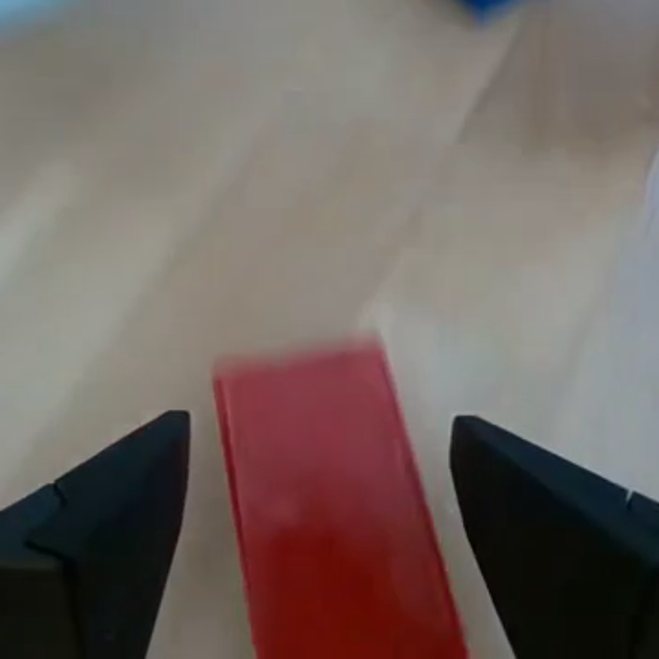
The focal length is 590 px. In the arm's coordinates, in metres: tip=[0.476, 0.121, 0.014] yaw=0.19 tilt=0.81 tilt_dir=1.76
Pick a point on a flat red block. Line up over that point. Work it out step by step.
Flat red block: pixel (328, 504)
Spot straight below the gripper: (316, 446)
Gap right in the image ~ 0.002 m
Gap up in the image ~ -0.011 m
Image right, in the arm's axes = (cos(yaw), sin(yaw)) = (cos(0.19), sin(0.19)) = (0.982, 0.189)
Image up, in the arm's axes = (-sin(yaw), cos(yaw)) = (-0.189, 0.982)
Move = gap right * image right + gap up * image up = 0.002 * (0.982, 0.189) + (-0.011) * (-0.189, 0.982) = (0.004, -0.010) m
Target = tip + move = (0.476, 0.121) + (0.004, -0.010) = (0.480, 0.111) m
Length of the move = sqrt(0.004**2 + (-0.010)**2) = 0.011 m
Lined up already (within 0.02 m)? 0.011 < 0.02, so yes
